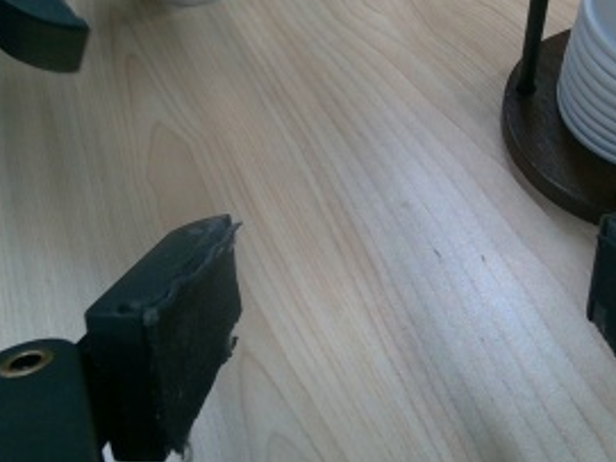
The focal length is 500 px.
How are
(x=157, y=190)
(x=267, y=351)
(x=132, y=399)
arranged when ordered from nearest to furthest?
(x=132, y=399)
(x=267, y=351)
(x=157, y=190)

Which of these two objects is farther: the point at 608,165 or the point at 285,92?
the point at 285,92

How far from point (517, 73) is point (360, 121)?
0.073 m

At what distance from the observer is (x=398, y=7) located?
0.260 m

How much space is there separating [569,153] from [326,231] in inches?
3.98

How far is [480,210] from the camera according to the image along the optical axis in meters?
0.191

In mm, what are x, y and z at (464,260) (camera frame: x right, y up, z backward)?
(60, -11, -182)

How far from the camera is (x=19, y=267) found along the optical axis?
0.742ft

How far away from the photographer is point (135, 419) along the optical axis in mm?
72

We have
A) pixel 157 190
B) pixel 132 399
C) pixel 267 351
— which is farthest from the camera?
pixel 157 190

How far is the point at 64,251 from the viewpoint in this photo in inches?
8.86

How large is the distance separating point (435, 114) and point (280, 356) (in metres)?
0.125

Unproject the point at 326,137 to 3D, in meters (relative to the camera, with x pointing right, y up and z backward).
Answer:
(0.009, 0.043, -0.226)

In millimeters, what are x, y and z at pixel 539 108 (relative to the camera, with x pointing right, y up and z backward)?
(97, 51, -194)

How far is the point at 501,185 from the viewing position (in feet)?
0.637

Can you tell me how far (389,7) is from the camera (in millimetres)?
261

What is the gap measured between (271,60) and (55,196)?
12.2 centimetres

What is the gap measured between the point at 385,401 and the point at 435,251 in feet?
0.193

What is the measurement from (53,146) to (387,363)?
19.6cm

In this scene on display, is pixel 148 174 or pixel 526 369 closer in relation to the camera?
pixel 526 369

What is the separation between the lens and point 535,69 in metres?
0.188

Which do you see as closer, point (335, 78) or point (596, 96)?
point (596, 96)

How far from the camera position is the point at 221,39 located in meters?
0.275
